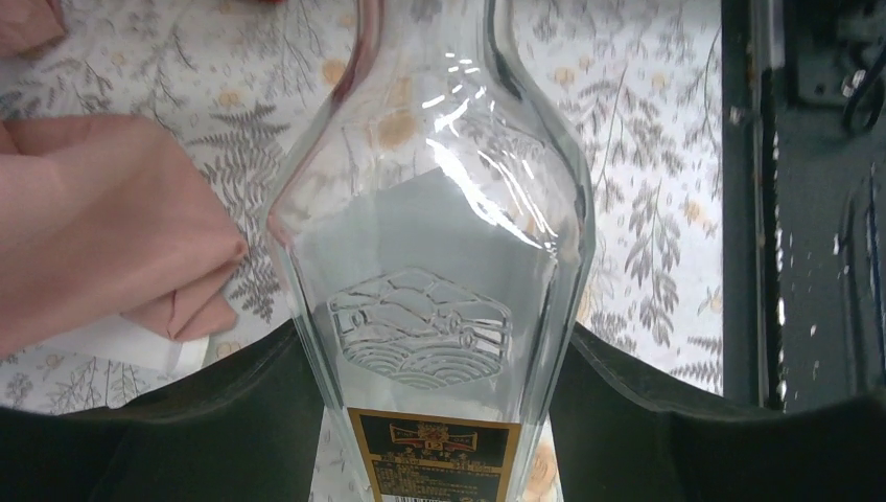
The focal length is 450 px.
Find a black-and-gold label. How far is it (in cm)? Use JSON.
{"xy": [435, 459], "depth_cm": 12.5}
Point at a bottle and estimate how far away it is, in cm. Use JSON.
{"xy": [428, 208], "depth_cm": 8.3}
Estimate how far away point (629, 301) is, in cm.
29.6
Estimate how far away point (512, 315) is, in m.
0.09
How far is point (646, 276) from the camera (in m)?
0.30
